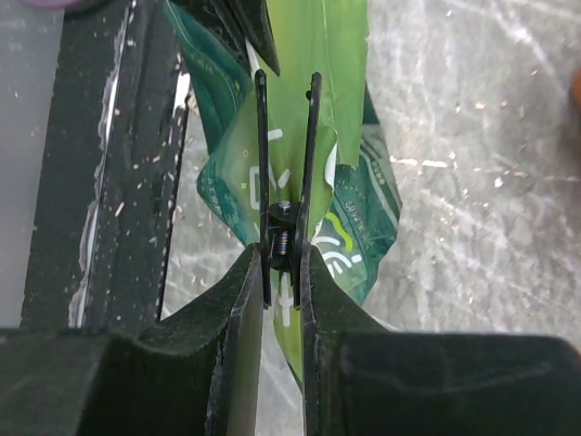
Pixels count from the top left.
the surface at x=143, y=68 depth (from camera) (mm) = 355
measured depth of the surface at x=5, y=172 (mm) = 361
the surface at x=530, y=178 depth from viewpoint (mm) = 327
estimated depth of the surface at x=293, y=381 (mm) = 338
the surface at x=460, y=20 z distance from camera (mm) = 335
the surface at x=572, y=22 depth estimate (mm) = 327
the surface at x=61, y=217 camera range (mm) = 355
